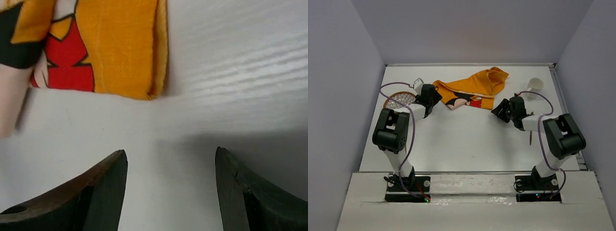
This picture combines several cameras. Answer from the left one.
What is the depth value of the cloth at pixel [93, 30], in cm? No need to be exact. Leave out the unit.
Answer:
19
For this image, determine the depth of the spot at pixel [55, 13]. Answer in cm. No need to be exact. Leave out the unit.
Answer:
22
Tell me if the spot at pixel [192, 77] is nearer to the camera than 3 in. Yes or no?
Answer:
No
